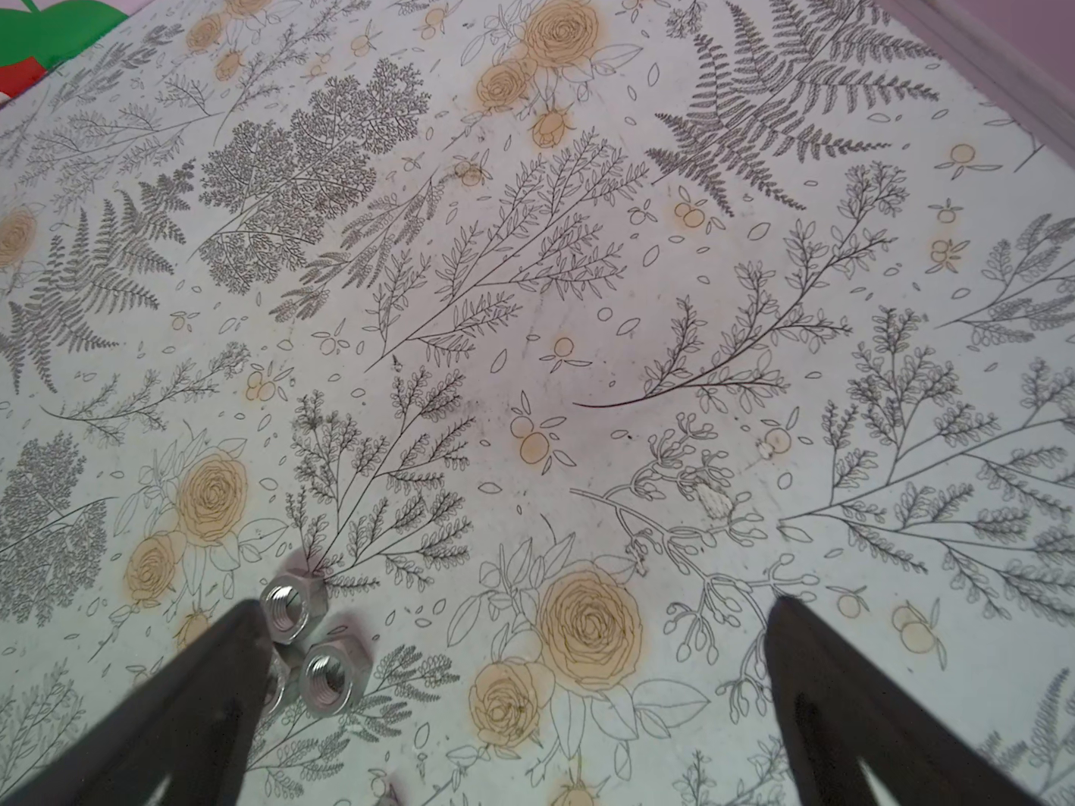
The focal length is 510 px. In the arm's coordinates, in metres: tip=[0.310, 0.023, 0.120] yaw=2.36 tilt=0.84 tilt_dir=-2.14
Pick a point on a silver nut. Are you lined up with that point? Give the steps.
Silver nut: at (336, 662)
Spot straight below the gripper: (586, 585)
Gap right in the picture ≈ -0.102 m
Gap up in the picture ≈ -0.029 m
Picture right, in the arm's axes = (cos(yaw), sin(yaw)) = (cos(2.36), sin(2.36)) = (-0.710, 0.704)
Picture up, in the arm's axes = (-sin(yaw), cos(yaw)) = (-0.704, -0.710)
Move = gap right × picture right + gap up × picture up = -0.102 × (-0.710, 0.704) + (-0.029) × (-0.704, -0.710) = (0.093, -0.051) m
Goal = tip + move = (0.310, 0.023) + (0.093, -0.051) = (0.403, -0.028) m
Length of the move = √(0.093² + (-0.051)²) = 0.106 m
Lined up (within 0.02 m)? 0.106 ≥ 0.02, so no
